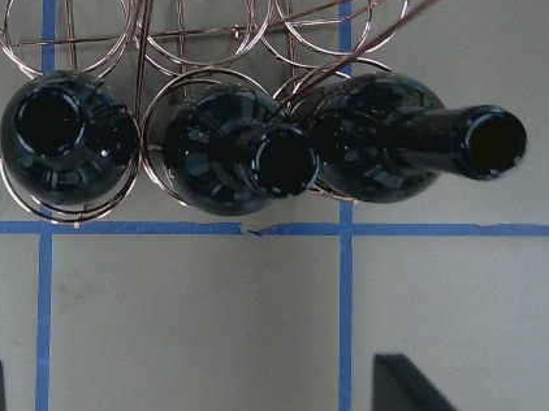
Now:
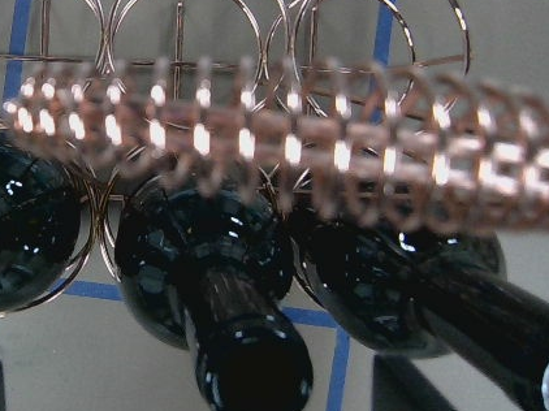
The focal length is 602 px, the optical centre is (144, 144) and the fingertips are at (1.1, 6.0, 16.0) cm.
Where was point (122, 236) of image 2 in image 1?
[167, 140]
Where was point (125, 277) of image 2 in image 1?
[175, 170]
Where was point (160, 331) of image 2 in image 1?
[208, 203]
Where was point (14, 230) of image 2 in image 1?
[95, 133]
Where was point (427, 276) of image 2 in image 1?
[390, 125]
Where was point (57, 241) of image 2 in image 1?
[121, 147]
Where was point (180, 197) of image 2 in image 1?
[205, 102]
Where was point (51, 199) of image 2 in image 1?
[114, 116]
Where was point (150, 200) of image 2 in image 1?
[183, 113]
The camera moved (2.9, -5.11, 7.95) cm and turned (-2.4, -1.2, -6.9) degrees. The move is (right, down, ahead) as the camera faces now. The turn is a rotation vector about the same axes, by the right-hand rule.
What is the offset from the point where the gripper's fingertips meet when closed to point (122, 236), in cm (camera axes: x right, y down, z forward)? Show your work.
Match in image 1: (167, 140)
Lens distortion: small
Without the rotation = (167, 140) rotated by (2.4, 1.2, 6.9) degrees = (181, 118)
Parallax in y = 118 − 236 = -118 px
Pixels from centre = 118 − 144 = -26 px
Depth = (focal length × move down − pixels from centre × move ahead) ÷ parallax = (602 × (-5.11) − (-26) × 7.95) ÷ (-118) = (-3076.22 − (-206.7)) ÷ (-118) = -2869.52 ÷ (-118) = 24.3 cm
Right of the camera = (x − centre x) × depth ÷ focal length = (122 − 144) × 24.3 ÷ 602 = -0.9 cm
Down from the camera = (y − centre y) × depth ÷ focal length = (236 − 144) × 24.3 ÷ 602 = 3.7 cm
Offset = (right, down, depth) − fingertips = (-0.9, 3.7, 24.3) − (1.1, 6.0, 16.0) = (-2.0, -2.3, 8.3) cm
Is that point where the fingertips would close? no
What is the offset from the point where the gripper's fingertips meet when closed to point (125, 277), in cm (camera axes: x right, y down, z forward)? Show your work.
Match in image 1: (175, 170)
Lens distortion: small
Without the rotation = (175, 170) rotated by (2.4, 1.2, 6.9) degrees = (186, 149)
Parallax in y = 149 − 277 = -128 px
Pixels from centre = 149 − 144 = 5 px
Depth = (focal length × move down − pixels from centre × move ahead) ÷ parallax = (602 × (-5.11) − 5 × 7.95) ÷ (-128) = (-3076.22 − 39.75) ÷ (-128) = -3115.97 ÷ (-128) = 24.3 cm
Right of the camera = (x − centre x) × depth ÷ focal length = (125 − 144) × 24.3 ÷ 602 = -0.8 cm
Down from the camera = (y − centre y) × depth ÷ focal length = (277 − 144) × 24.3 ÷ 602 = 5.4 cm
Offset = (right, down, depth) − fingertips = (-0.8, 5.4, 24.3) − (1.1, 6.0, 16.0) = (-1.9, -0.6, 8.3) cm
Is that point where the fingertips would close? no
